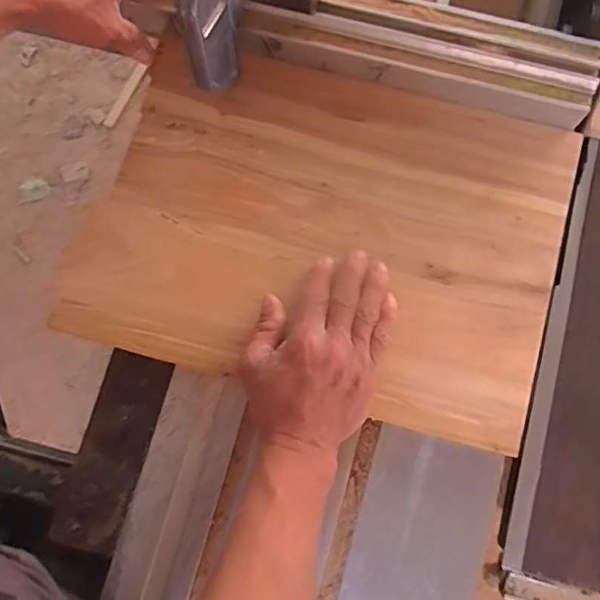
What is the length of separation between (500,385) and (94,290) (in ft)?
1.202

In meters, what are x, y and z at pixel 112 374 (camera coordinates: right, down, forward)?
(-0.168, 0.067, 0.509)

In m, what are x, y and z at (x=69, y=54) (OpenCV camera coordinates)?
(-0.660, -0.713, 1.576)

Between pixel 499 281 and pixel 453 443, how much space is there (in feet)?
0.484

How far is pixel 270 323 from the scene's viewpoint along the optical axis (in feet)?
1.453

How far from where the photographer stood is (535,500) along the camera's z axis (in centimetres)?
44.5

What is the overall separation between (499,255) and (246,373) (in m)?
0.242

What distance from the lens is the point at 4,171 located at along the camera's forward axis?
150.0 cm

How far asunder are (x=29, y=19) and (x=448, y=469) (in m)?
0.492

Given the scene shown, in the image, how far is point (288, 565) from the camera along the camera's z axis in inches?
14.56

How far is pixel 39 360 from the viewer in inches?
55.45

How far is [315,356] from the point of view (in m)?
0.406

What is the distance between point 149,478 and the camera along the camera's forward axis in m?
0.487

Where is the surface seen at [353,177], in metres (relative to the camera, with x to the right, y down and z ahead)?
(0.050, -0.113, 0.479)

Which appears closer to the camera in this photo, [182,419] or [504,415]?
[504,415]

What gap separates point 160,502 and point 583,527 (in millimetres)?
364

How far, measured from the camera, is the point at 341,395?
42.2 cm

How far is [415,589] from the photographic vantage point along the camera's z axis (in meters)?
0.450

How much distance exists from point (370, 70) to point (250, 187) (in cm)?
15.3
